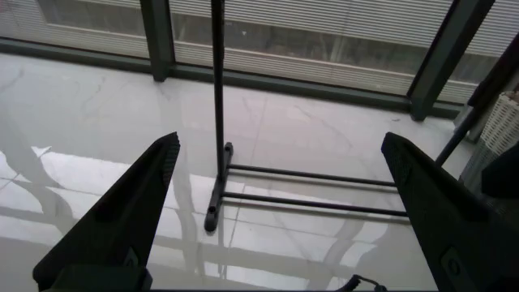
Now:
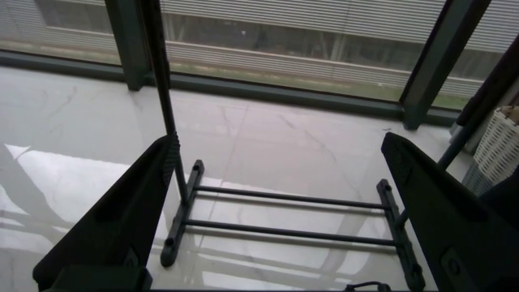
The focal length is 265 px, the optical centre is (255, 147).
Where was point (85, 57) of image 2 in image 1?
[111, 49]
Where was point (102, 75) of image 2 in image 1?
[128, 66]
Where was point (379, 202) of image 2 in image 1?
[392, 181]
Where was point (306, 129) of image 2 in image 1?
[321, 118]
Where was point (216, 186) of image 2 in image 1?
[247, 164]
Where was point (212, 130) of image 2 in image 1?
[236, 118]
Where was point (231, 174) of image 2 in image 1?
[258, 156]
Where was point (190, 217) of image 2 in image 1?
[227, 190]
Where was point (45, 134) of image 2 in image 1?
[83, 118]
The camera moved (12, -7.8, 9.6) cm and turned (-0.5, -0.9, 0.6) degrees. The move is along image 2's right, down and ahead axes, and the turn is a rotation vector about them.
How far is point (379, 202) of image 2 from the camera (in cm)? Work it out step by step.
Match in image 1: (392, 181)
Lens distortion: small
Corrected for the turn = (392, 181) rotated by (0.5, 0.9, -0.6) degrees = (398, 177)
Parallax in y = 177 - 202 = -25 px
Pixels from centre = 177 - 147 = 30 px
Depth = (focal length × move down - pixels from centre × move ahead) / parallax = (265 × (-7.8) - 30 × 9.6) / (-25) = (-2067 - 288) / (-25) = -2355 / (-25) = 94.2 cm
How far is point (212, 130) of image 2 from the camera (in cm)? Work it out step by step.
Match in image 1: (236, 118)
Lens distortion: small
Corrected for the turn = (236, 118) rotated by (0.5, 0.9, -0.6) degrees = (240, 116)
Parallax in x = 240 - 212 = 28 px
Pixels from centre = 240 - 255 = -15 px
Depth = (focal length × move right - pixels from centre × move ahead) / parallax = (265 × 12 - (-15) × 9.6) / 28 = (3180 - (-144)) / 28 = 3324 / 28 = 118.7 cm
